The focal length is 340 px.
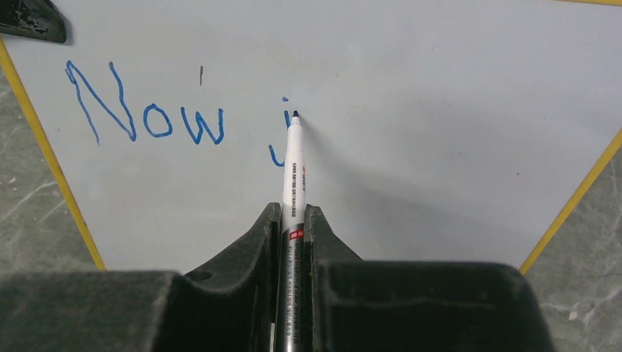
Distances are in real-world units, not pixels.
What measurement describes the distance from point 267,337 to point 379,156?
5.46 inches

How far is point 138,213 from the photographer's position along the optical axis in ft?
0.80

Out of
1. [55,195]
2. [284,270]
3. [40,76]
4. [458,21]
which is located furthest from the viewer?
[55,195]

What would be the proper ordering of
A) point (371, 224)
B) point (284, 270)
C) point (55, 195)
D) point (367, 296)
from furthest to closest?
point (55, 195) > point (371, 224) > point (284, 270) > point (367, 296)

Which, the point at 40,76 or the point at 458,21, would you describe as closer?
the point at 458,21

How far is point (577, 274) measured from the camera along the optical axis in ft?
1.22

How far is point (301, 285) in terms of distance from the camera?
108 millimetres

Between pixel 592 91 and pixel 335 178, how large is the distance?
15.0 centimetres

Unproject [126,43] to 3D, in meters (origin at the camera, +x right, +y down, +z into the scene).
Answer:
(-0.094, -0.067, 0.172)

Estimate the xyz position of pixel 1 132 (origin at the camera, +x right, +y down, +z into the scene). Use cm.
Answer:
(-33.5, -4.7, 36.5)

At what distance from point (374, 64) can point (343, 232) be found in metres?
0.12

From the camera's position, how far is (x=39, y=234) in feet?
1.12

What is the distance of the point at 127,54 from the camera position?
0.17 m

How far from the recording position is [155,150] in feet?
0.69

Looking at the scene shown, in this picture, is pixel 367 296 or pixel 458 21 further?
pixel 458 21

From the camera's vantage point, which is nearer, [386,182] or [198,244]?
[386,182]

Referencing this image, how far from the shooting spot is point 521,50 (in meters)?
0.17

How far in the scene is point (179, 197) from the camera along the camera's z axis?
23.4 cm

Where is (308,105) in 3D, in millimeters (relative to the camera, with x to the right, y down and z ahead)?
(-2, -39, 191)

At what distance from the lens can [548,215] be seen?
24.1 cm

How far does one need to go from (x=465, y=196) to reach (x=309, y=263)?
0.535 ft

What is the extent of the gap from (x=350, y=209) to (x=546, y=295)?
27.5cm

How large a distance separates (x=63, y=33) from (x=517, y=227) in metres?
0.30
